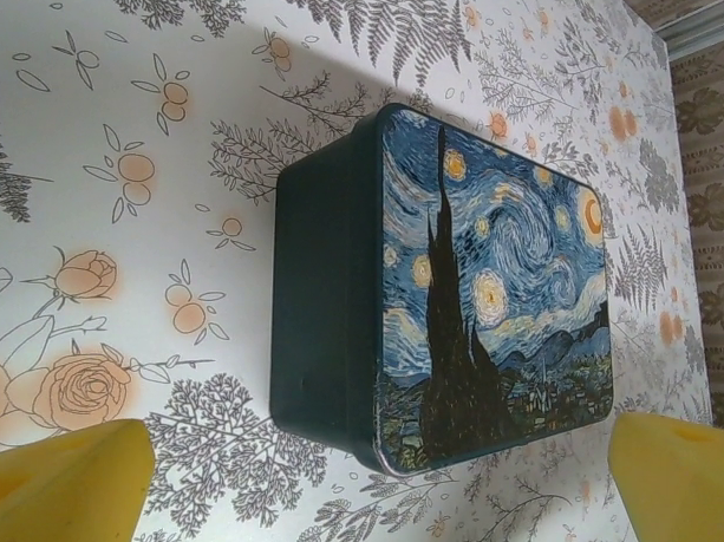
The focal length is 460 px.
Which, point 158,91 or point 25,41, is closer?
point 25,41

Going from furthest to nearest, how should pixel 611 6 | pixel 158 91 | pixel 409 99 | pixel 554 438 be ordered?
pixel 611 6, pixel 554 438, pixel 409 99, pixel 158 91

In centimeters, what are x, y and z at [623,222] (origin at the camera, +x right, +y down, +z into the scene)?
(27.1, -5.0, 46.9)

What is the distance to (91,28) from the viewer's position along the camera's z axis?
0.17 meters

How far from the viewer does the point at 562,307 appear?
0.22m

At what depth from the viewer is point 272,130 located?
21.6 centimetres

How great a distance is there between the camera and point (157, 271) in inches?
7.00

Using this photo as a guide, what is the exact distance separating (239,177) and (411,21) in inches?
6.63

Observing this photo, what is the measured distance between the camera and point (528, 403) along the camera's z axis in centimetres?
19.5

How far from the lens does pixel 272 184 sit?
213mm

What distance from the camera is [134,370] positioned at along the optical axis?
0.17 meters

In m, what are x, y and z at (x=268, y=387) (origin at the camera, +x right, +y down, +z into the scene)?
(-0.041, 0.051, 0.202)

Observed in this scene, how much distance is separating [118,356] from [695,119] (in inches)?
31.27

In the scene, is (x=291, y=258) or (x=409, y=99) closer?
(x=291, y=258)

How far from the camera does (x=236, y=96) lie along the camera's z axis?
0.21 m

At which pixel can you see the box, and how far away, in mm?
(462, 281), 175 mm

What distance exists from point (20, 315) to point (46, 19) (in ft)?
0.34

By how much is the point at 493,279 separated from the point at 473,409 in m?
0.05
